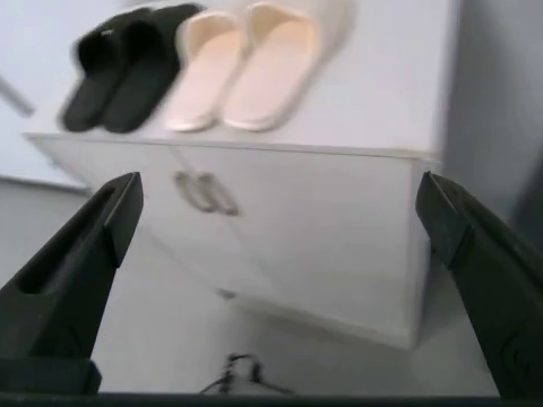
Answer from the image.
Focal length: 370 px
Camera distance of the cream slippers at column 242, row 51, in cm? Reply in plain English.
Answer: Looking through the camera, the cream slippers at column 242, row 51 are about 48.3 centimetres away.
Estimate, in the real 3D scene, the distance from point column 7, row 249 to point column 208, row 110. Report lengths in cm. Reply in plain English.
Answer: In the real scene, point column 7, row 249 and point column 208, row 110 are separated by 152.3 centimetres, point to point.
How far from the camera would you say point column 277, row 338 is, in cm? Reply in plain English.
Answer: The depth at point column 277, row 338 is 108.5 centimetres.
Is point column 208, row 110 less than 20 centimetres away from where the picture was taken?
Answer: nope
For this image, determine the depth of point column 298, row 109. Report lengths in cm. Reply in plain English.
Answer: Seen from the camera, point column 298, row 109 lies at a depth of 41.1 centimetres.
